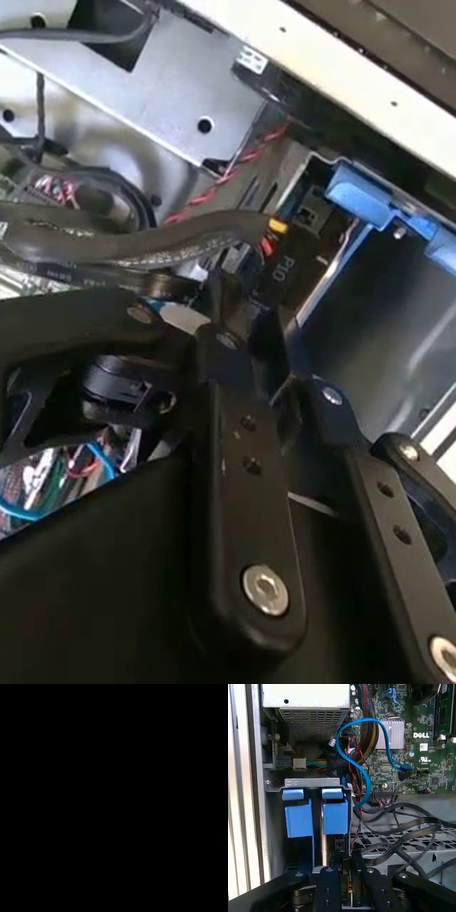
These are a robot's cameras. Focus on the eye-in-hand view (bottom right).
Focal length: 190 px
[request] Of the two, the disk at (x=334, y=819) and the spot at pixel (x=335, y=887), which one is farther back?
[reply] disk at (x=334, y=819)
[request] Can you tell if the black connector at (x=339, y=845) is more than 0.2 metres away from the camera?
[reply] nope
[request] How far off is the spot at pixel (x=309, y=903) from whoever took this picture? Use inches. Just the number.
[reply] 3.8
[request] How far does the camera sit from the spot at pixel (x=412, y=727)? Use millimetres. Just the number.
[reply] 298
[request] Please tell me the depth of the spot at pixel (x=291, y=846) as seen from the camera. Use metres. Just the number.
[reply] 0.279
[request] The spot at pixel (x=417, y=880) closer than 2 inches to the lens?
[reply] nope
